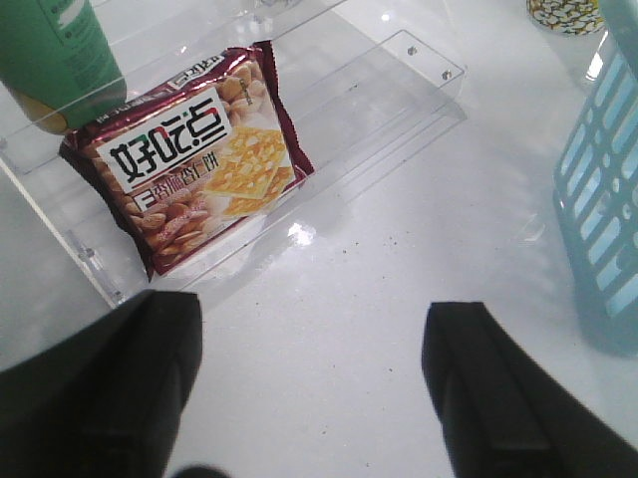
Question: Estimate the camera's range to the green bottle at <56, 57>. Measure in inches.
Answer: 10.6in.

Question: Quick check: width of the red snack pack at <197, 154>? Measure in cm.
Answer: 13.5cm.

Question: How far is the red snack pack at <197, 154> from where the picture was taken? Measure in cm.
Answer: 31.8cm.

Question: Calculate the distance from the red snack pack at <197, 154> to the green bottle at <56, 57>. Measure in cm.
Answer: 9.4cm.

